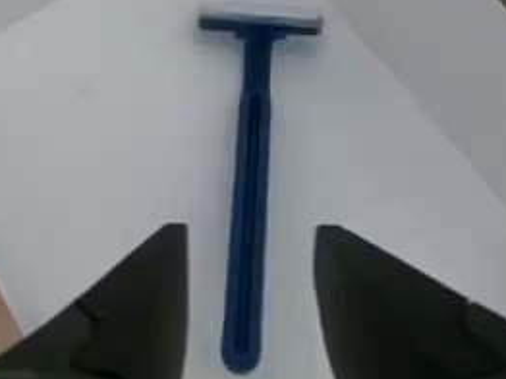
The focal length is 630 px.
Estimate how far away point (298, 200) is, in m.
0.194
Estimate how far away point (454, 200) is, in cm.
19.4
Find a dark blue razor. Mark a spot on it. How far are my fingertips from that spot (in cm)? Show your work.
Where the fingertips would meet: pixel (256, 260), depth: about 11.0 cm
Dark blue razor: pixel (248, 182), depth: about 18.7 cm
Forward = object depth - fingertip depth = 18.7 - 11.0 = 7.7 cm
Right of the fingertips: about 0.5 cm
Down from the fingertips: about -1.0 cm
Straight-line distance = sqrt(forward^2 + right^2 + down^2) = sqrt(7.7^2 + 0.5^2 + (-1.0)^2) = 7.8 cm
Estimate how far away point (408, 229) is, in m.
0.190
